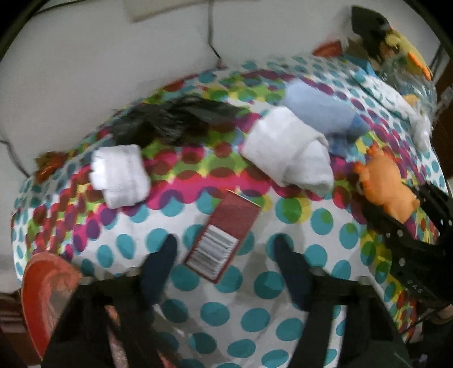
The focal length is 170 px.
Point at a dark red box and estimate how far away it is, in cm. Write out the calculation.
Position in the image: (226, 232)
Endpoints: (199, 274), (245, 197)
Apparent size = √((245 - 199)² + (274 - 197)²) = 90 px
Physical size ≈ 6.0 cm
Distance from the camera = focal length × physical size / apparent size = 170 × 6.0 / 90 = 11.3 cm
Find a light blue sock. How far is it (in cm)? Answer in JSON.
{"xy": [320, 110], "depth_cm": 13.1}
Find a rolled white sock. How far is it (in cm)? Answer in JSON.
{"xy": [289, 150], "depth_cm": 11.3}
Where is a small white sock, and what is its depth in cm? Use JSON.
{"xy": [120, 175], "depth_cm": 12.3}
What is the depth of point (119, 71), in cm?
14.8
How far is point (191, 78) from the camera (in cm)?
20.5
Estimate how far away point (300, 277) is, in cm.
7.6
